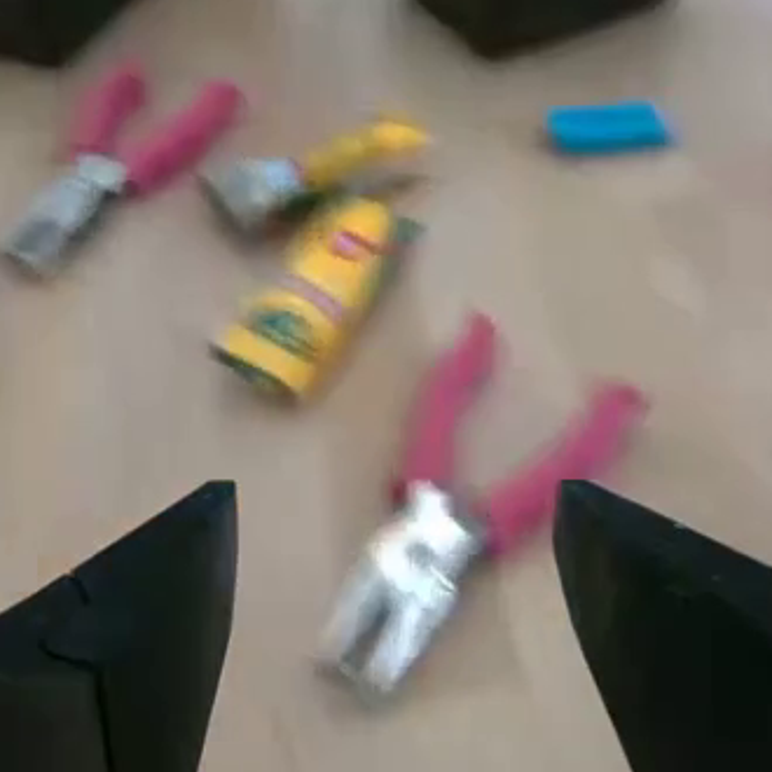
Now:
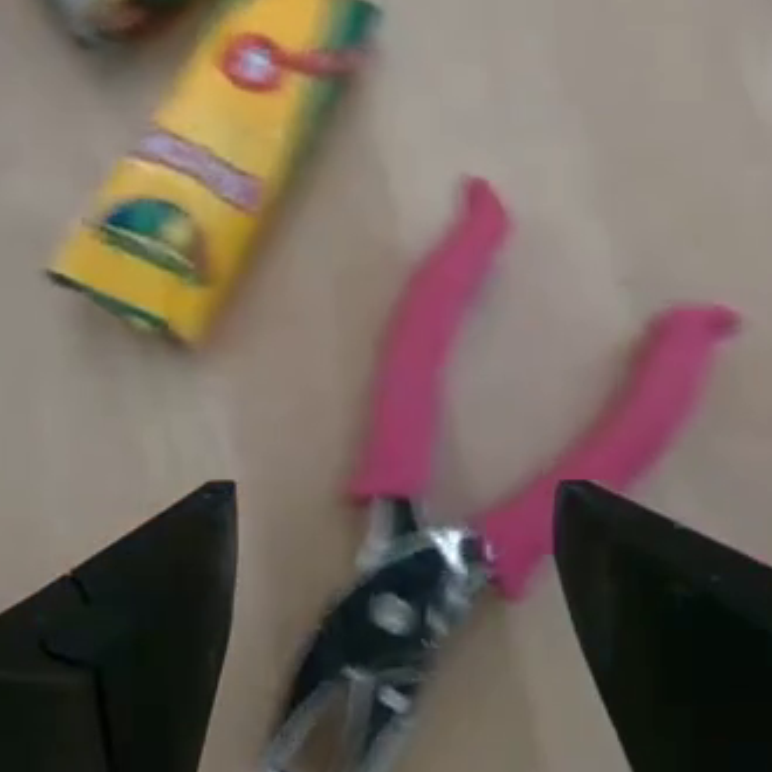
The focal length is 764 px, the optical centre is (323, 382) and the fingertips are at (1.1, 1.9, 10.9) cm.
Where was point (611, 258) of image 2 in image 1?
[568, 366]
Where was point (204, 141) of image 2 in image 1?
[317, 283]
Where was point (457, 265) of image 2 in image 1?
[465, 358]
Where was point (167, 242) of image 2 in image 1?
[290, 335]
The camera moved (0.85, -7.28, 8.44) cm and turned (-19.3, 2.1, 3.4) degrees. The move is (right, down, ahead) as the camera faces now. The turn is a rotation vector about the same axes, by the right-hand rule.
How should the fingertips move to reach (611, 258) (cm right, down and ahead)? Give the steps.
Same point in image 1: (568, 366)
Lens distortion: small
Corrected for the turn = (568, 366) rotated by (19.3, -2.1, -3.4) degrees = (544, 83)
Shift in y = 83 - 258 = -175 px
Pixels from centre = 83 - 382 = -299 px
Depth = (focal length * move down - pixels from centre * move ahead) / shift = (764 * (-7.28) - (-299) * 8.44) / (-175) = (-5561.92 - (-2523.56)) / (-175) = -3038.36 / (-175) = 17.4 cm
Right of the camera = (x - centre x) * depth / focal length = (611 - 323) * 17.4 / 764 = 6.6 cm
Down from the camera = (y - centre y) * depth / focal length = (258 - 382) * 17.4 / 764 = -2.8 cm
From the fingertips = (right, down, depth) - fingertips = (6.6, -2.8, 17.4) - (1.1, 1.9, 10.9) = (5.5, -4.7, 6.5) cm
Between the fingers? no
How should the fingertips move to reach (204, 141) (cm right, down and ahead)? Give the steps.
Same point in image 1: (317, 283)
Lens distortion: small
Corrected for the turn = (317, 283) rotated by (19.3, -2.1, -3.4) degrees = (272, -1)
Shift in y = -1 - 141 = -142 px
Pixels from centre = -1 - 382 = -383 px
Depth = (focal length * move down - pixels from centre * move ahead) / shift = (764 * (-7.28) - (-383) * 8.44) / (-142) = (-5561.92 - (-3232.52)) / (-142) = -2329.4 / (-142) = 16.4 cm
Right of the camera = (x - centre x) * depth / focal length = (204 - 323) * 16.4 / 764 = -2.6 cm
Down from the camera = (y - centre y) * depth / focal length = (141 - 382) * 16.4 / 764 = -5.2 cm
From the fingertips = (right, down, depth) - fingertips = (-2.6, -5.2, 16.4) - (1.1, 1.9, 10.9) = (-3.7, -7.1, 5.5) cm
Between the fingers? no
